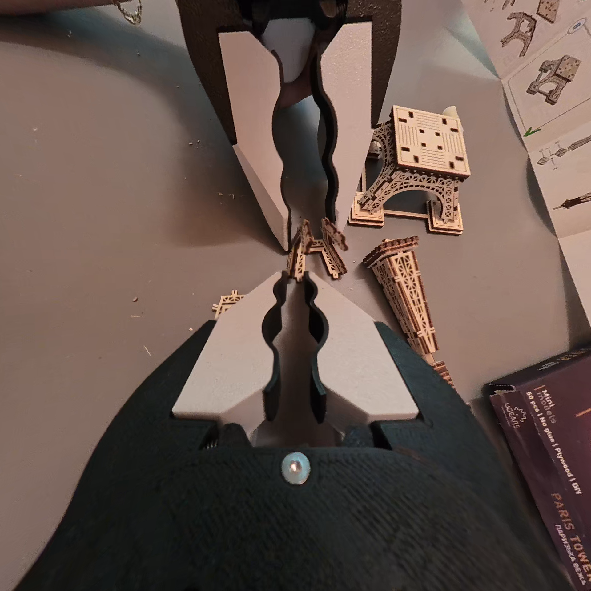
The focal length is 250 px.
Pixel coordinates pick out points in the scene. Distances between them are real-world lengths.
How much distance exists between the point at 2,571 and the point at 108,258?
5.79 inches

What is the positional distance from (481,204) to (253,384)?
0.218 metres

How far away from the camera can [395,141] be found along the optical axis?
5.91 inches

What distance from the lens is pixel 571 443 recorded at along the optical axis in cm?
12.8

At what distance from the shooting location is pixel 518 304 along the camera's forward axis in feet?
0.555

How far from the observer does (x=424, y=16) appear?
0.253 metres

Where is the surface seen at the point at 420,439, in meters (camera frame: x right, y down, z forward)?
(0.029, 0.034, 0.058)

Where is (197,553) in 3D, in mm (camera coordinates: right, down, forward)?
(-16, 41, 40)

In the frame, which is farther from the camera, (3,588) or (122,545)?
(3,588)

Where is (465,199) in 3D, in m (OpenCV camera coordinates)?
(0.131, -0.074, 0.191)

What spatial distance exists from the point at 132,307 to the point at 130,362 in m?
0.031

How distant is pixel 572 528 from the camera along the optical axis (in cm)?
11.9

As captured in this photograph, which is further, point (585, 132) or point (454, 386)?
point (585, 132)

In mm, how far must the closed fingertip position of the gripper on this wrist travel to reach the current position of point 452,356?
111

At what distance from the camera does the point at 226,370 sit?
0.074 m

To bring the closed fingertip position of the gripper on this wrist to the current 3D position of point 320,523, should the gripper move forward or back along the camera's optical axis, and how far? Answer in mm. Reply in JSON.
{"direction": "back", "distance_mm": 110}

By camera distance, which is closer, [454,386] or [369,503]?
[369,503]

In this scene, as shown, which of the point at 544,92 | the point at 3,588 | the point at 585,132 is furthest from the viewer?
the point at 544,92

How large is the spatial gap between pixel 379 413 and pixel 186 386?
0.053m

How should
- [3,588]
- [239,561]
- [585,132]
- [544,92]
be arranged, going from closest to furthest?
[239,561] → [3,588] → [585,132] → [544,92]

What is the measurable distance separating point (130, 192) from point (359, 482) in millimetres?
196

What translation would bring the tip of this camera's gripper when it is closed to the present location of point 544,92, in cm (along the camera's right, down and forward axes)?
(20.5, -15.2, 5.1)

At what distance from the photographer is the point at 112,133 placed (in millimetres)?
174

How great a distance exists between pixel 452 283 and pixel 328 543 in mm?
171

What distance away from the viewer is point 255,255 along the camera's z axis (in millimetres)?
160

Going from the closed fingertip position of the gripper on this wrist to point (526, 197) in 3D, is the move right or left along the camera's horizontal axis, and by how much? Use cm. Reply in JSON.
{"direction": "right", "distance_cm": 18.4}

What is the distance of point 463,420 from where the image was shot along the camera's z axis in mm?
62
